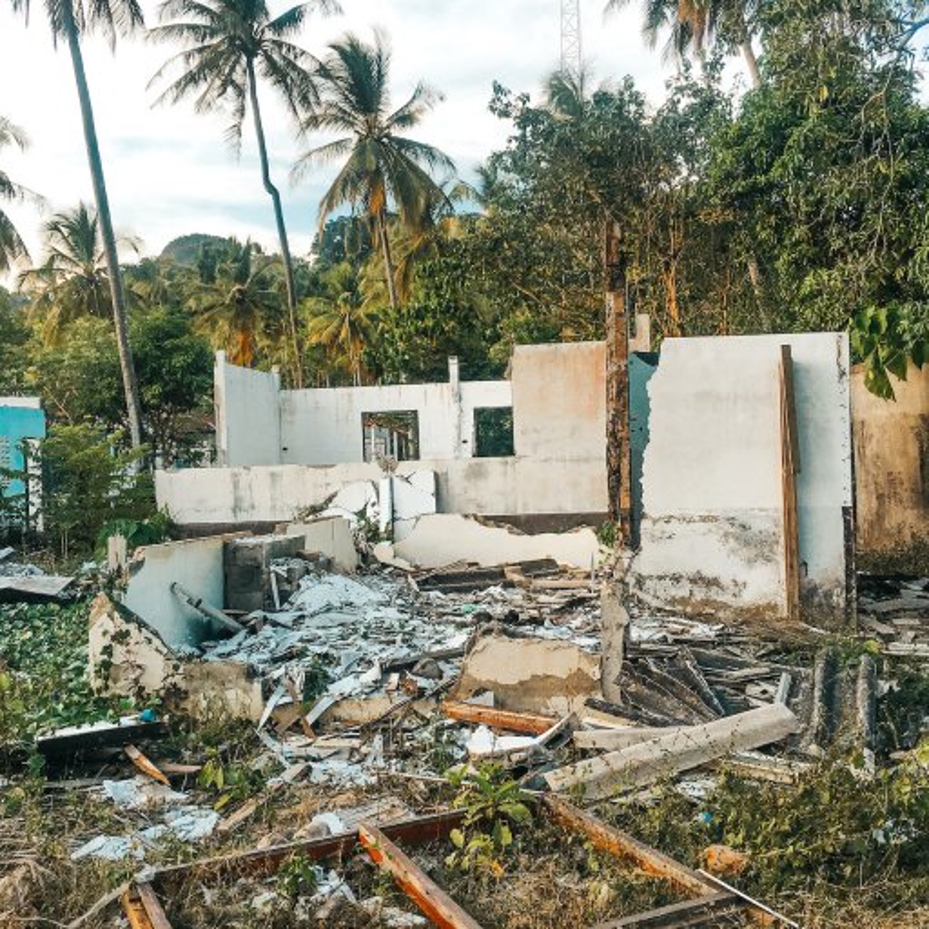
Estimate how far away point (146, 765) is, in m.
5.654
